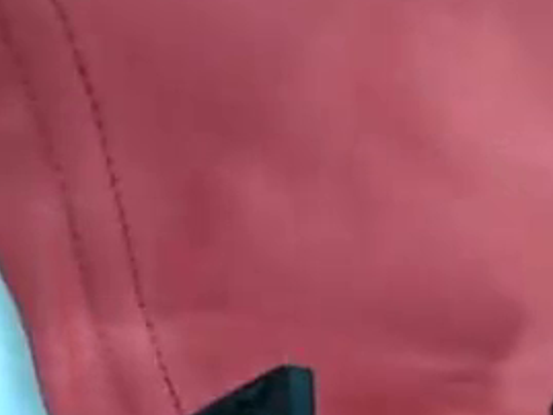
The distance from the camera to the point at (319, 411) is 0.158 m.
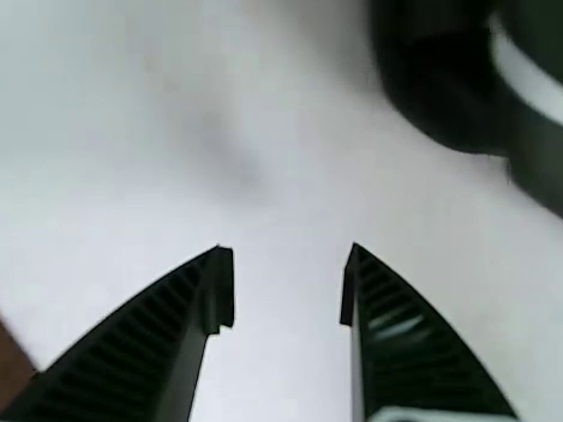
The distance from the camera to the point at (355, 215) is 0.144 m.
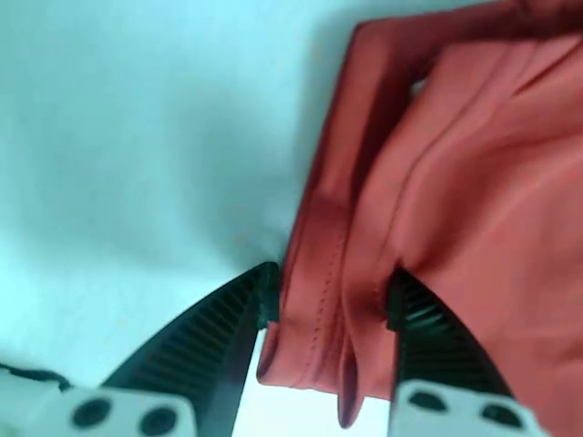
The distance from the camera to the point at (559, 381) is 0.125 m.
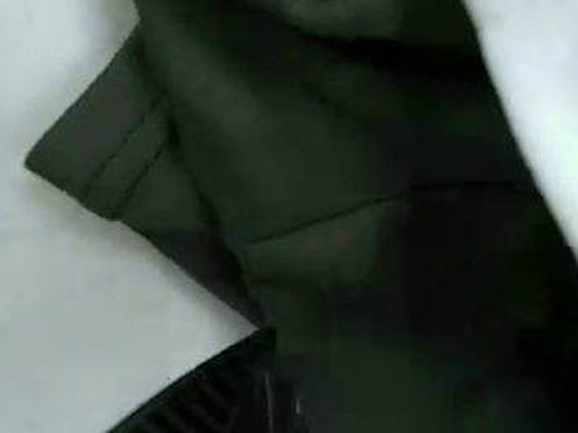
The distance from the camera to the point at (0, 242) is 0.158 m.
